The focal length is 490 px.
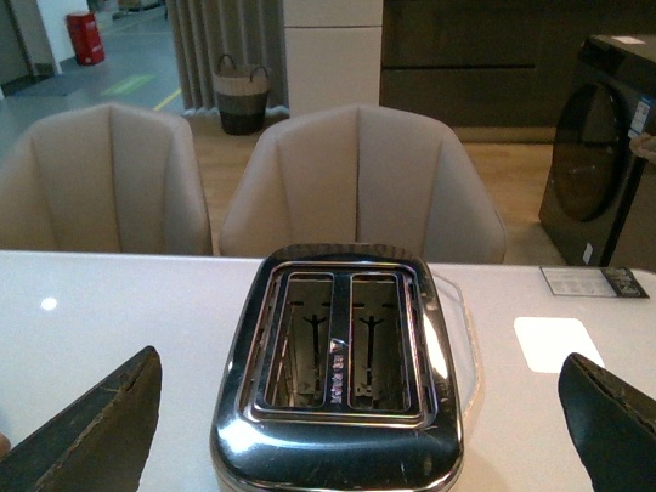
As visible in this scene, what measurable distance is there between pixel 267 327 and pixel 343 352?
0.065m

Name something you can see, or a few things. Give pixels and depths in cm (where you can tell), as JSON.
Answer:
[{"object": "toaster", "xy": [337, 446], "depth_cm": 27.3}, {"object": "washing machine", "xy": [618, 145]}]

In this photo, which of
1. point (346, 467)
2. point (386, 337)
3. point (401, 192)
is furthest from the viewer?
point (401, 192)

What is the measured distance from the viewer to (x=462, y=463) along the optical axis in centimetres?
27.4

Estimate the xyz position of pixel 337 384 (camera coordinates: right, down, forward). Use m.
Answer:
(0.006, 0.090, 0.311)

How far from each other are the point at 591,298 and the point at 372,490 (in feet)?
1.874

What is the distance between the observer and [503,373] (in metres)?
0.575

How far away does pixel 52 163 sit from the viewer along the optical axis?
0.958m

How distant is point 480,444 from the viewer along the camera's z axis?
490mm

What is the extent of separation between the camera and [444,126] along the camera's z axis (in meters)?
0.907

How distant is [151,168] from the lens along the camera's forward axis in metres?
0.951

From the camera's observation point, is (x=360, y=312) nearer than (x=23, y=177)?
Yes

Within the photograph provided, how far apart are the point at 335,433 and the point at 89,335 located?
0.483 m

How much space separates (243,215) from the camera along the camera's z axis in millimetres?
848

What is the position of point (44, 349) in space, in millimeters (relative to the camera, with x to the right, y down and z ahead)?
(-367, 134, 612)

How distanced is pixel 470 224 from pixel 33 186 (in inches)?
33.32

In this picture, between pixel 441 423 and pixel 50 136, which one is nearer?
pixel 441 423

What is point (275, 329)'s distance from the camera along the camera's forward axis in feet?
1.185
